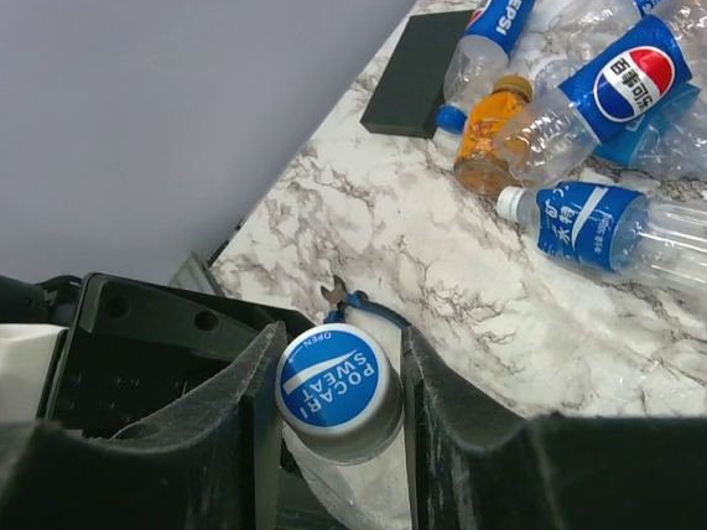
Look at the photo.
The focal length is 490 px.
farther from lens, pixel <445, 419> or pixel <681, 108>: pixel <681, 108>
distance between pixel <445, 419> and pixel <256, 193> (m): 0.713
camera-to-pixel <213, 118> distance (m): 0.660
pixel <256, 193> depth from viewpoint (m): 0.757
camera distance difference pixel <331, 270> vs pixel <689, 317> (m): 0.233
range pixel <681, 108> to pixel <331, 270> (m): 0.375
